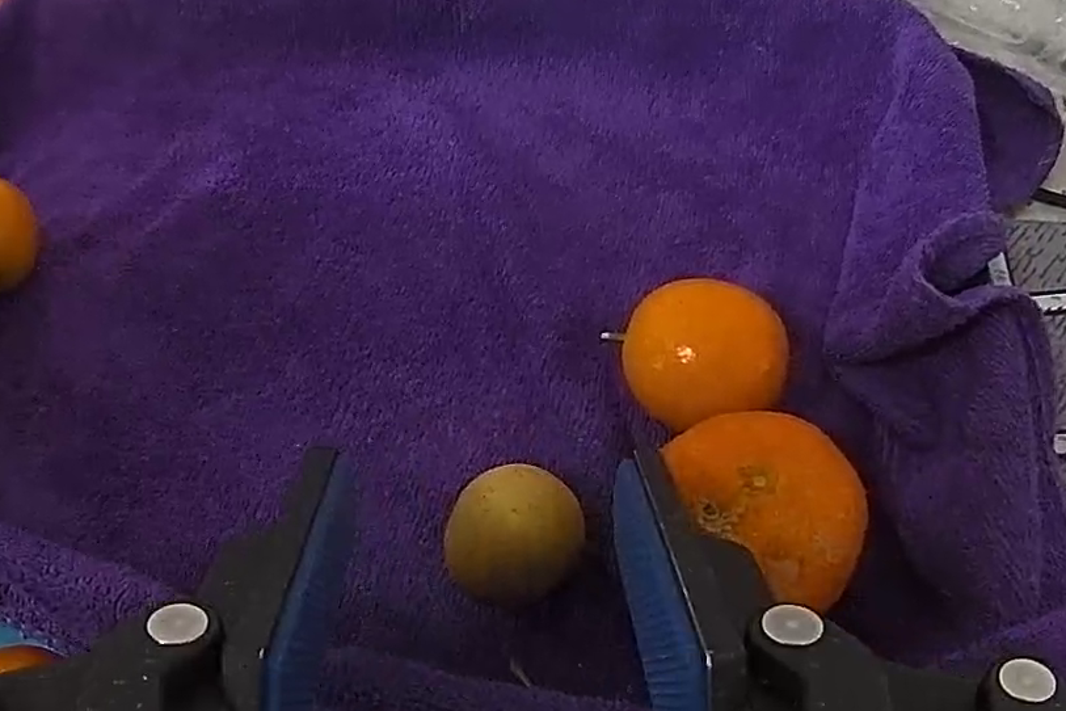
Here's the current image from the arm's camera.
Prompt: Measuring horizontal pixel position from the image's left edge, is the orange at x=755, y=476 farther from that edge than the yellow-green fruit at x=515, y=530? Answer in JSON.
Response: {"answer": "yes"}

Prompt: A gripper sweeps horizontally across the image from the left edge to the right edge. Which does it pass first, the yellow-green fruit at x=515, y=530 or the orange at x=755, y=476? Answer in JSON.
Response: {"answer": "the yellow-green fruit"}

